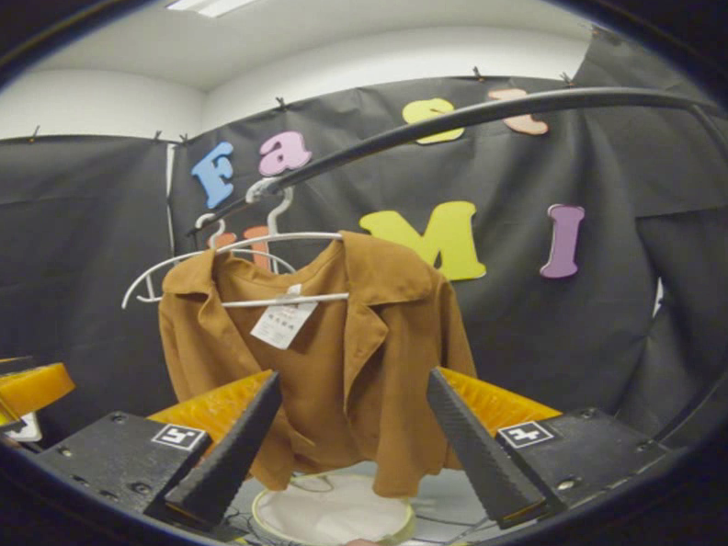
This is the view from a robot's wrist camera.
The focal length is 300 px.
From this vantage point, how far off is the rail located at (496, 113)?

5.8 in

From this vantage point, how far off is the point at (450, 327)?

13.5 in

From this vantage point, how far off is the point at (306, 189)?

52.0 in

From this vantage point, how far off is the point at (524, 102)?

5.2 in

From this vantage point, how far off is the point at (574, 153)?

30.2 in

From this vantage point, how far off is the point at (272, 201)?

53.5 in

